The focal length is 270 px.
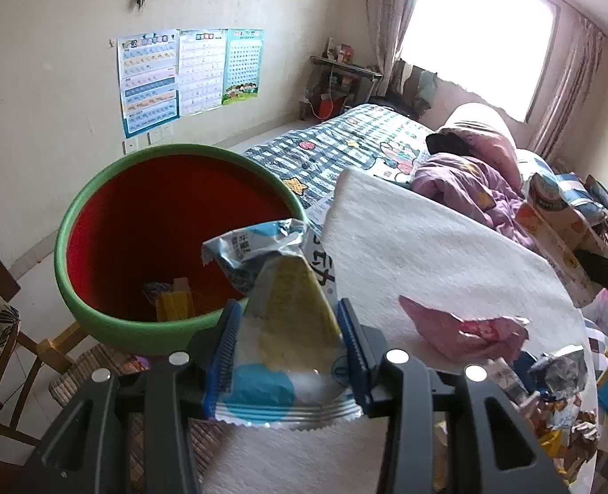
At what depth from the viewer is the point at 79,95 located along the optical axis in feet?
2.610

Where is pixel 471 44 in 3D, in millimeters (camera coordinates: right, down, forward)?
(1651, -1906, 1689)

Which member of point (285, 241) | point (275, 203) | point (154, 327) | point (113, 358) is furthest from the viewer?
point (113, 358)

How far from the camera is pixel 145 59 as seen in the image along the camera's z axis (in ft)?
3.246

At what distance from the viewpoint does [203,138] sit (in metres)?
1.733

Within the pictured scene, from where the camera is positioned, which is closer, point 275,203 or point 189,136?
point 275,203

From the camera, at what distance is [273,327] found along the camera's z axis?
0.091 meters

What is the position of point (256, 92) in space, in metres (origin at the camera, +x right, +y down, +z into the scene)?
(-0.370, -1.251, 1.936)

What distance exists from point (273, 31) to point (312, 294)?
7.545 feet

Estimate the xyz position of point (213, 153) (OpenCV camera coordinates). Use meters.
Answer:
(-0.104, -0.108, 0.291)

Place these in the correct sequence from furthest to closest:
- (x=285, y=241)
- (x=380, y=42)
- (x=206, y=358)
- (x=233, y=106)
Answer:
(x=380, y=42) > (x=233, y=106) > (x=285, y=241) > (x=206, y=358)

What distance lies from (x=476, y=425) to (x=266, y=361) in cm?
6.8

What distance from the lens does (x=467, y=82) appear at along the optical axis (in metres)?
1.965

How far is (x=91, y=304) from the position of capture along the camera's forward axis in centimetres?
19.0

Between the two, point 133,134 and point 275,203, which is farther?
point 133,134

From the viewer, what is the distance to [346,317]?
0.329 feet

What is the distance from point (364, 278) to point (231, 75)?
1898 millimetres

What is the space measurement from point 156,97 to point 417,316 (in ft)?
5.353

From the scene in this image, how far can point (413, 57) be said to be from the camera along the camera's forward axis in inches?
82.39

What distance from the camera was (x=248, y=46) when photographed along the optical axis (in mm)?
1543

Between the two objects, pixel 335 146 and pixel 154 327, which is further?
pixel 335 146

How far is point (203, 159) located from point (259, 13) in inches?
75.41

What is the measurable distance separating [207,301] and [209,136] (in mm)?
1755
